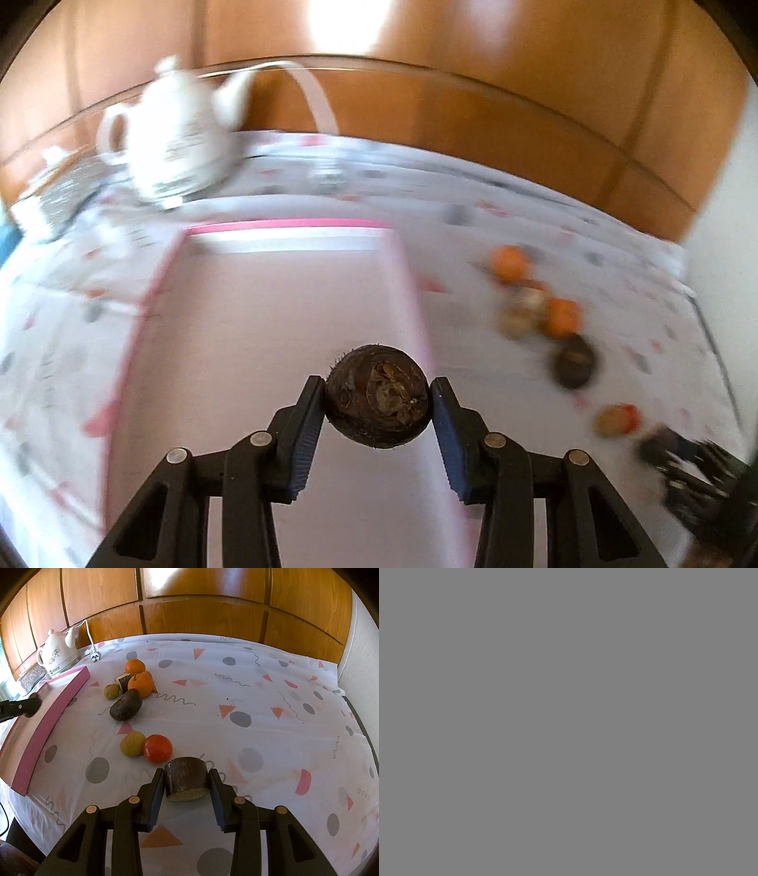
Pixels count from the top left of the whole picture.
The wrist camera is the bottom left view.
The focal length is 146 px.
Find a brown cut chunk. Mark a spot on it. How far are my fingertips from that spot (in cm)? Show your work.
Where the fingertips would meet: at (187, 773), depth ≈ 12.9 cm
Brown cut chunk: at (186, 778), depth ≈ 10.0 cm
Forward = object depth - fingertip depth = 10.0 - 12.9 = -2.9 cm
Right of the fingertips ≈ -0.1 cm
Down from the fingertips ≈ -0.5 cm
Straight-line distance = √(forward² + right² + down²) = √((-2.9)² + (-0.1)² + (-0.5)²) = 2.9 cm
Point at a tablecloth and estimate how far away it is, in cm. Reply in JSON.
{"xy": [260, 719], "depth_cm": 18.0}
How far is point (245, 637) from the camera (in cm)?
35.6
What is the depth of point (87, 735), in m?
0.163
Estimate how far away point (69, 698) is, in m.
0.208
